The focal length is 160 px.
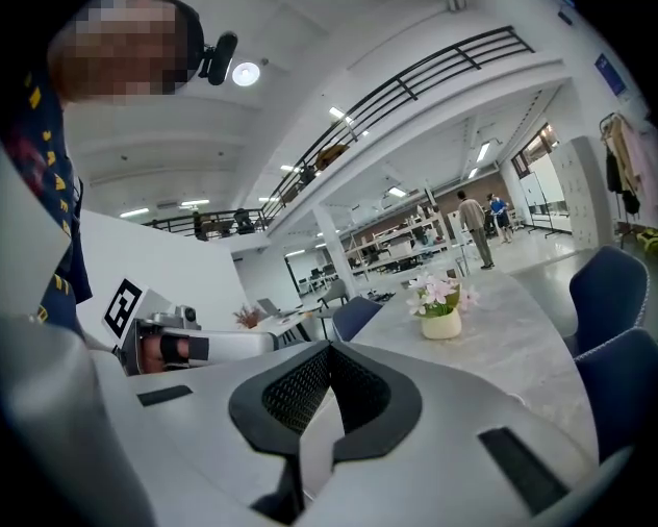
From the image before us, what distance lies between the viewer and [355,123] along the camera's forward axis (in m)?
2.523

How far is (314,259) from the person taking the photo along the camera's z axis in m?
6.958

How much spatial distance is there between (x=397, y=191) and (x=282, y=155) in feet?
13.210

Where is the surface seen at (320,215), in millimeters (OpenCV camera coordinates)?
(-198, -1082, 3427)

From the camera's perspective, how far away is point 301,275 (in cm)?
632.2

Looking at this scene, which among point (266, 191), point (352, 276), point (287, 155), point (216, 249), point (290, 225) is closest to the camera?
point (216, 249)

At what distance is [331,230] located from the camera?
10.985 feet

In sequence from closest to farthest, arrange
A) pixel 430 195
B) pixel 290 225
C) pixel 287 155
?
pixel 430 195 → pixel 290 225 → pixel 287 155

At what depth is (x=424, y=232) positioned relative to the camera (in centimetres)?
254.2

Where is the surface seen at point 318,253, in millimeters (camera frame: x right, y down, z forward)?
(-494, -446, 7069)

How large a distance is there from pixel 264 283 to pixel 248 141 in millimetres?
5094

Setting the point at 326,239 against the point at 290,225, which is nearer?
the point at 326,239

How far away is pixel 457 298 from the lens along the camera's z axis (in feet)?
1.233

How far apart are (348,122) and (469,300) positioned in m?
3.592

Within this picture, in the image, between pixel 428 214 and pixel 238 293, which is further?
pixel 238 293

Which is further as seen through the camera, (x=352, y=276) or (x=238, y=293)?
(x=352, y=276)

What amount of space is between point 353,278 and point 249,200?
19.807ft

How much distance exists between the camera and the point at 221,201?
21.236 ft

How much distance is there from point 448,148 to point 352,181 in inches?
95.65

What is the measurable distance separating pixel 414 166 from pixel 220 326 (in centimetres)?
526.9

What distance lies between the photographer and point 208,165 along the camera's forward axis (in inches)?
175.02

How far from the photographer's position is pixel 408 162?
301.8cm

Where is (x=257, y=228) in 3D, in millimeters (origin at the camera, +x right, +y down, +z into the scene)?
(-2548, -1252, 5289)
